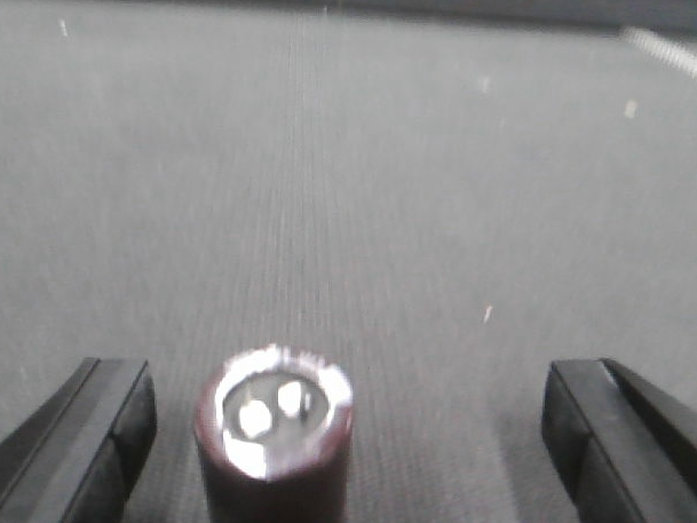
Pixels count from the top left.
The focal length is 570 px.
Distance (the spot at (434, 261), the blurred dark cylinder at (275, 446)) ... 144 mm.
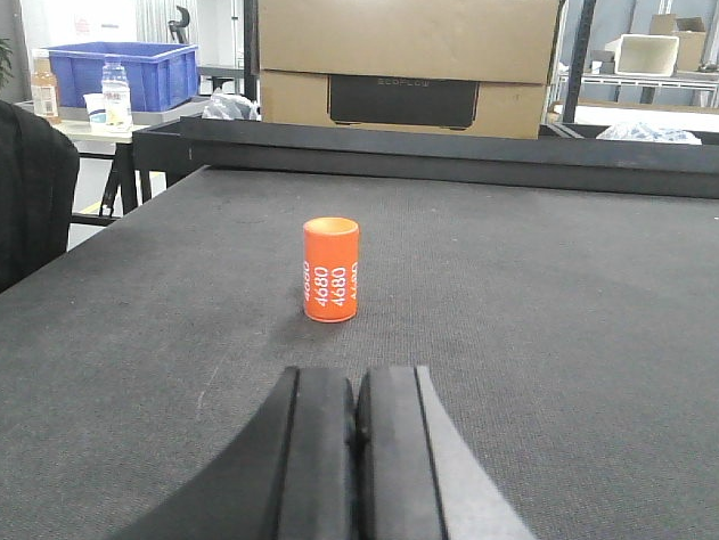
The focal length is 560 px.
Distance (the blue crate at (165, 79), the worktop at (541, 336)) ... 1357 mm.
